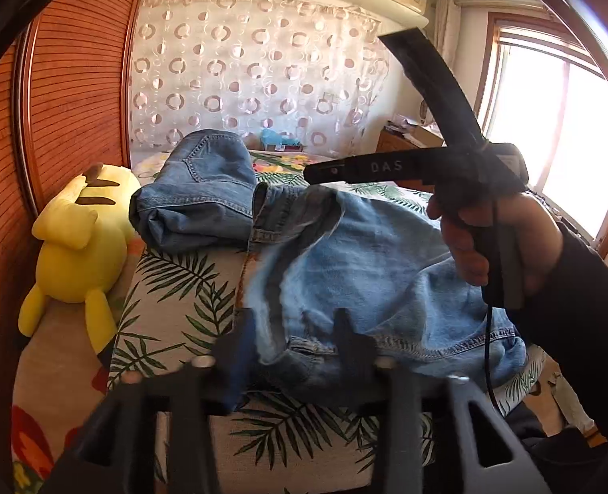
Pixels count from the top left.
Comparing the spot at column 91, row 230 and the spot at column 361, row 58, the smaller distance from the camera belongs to the spot at column 91, row 230.
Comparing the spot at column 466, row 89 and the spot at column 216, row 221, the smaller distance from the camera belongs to the spot at column 216, row 221.
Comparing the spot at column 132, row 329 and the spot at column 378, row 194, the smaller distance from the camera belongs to the spot at column 132, row 329.
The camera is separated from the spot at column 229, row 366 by 7.2cm.
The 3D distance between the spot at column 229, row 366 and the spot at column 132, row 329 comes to 14.6cm.
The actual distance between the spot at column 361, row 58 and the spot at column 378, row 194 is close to 188.5cm.
